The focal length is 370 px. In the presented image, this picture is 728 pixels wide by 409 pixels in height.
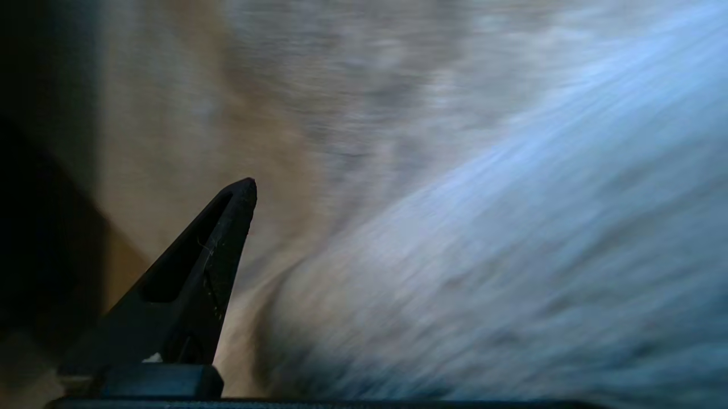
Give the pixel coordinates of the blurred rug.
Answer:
(484,255)

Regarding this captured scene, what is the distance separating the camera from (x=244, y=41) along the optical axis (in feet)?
0.671

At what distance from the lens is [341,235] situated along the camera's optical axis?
22.3 centimetres

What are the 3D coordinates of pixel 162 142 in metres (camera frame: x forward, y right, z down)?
(0.294, -0.163, -0.053)

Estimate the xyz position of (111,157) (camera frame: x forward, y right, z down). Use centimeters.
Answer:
(35.5, -24.8, -4.9)

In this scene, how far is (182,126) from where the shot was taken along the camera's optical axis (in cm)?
27.3

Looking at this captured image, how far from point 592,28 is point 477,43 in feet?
0.125

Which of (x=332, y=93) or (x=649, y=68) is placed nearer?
(x=649, y=68)

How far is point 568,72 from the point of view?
128 millimetres

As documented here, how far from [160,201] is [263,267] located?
0.439 ft

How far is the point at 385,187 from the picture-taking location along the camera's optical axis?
19.1 cm

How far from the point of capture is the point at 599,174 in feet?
0.450

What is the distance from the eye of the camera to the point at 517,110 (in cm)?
14.2

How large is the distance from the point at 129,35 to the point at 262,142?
0.453 ft

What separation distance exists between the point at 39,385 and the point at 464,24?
780mm

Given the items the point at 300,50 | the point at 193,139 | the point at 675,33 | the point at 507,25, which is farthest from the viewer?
the point at 193,139

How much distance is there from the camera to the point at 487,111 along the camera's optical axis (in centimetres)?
14.9

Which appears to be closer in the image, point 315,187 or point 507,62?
point 507,62
